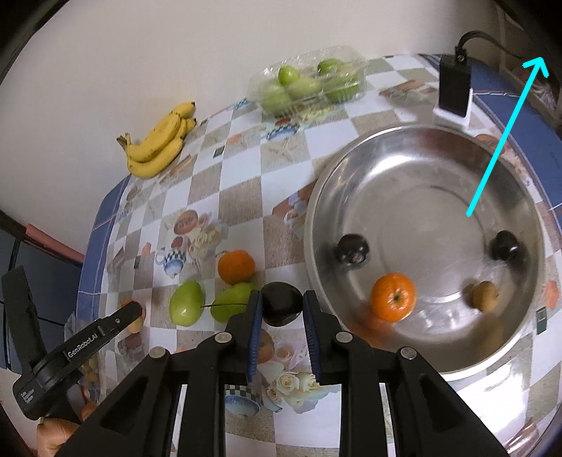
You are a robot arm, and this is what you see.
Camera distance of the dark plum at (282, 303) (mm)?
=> 122
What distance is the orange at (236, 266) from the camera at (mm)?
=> 196
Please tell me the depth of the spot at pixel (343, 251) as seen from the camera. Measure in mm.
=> 172
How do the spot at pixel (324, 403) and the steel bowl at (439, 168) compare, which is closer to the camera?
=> spot at pixel (324, 403)
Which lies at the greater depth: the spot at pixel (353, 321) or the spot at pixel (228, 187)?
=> spot at pixel (228, 187)
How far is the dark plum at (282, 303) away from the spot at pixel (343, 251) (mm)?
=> 77
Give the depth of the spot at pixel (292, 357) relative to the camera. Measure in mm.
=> 172
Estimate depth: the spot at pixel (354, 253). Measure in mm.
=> 167
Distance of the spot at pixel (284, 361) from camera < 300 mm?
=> yes
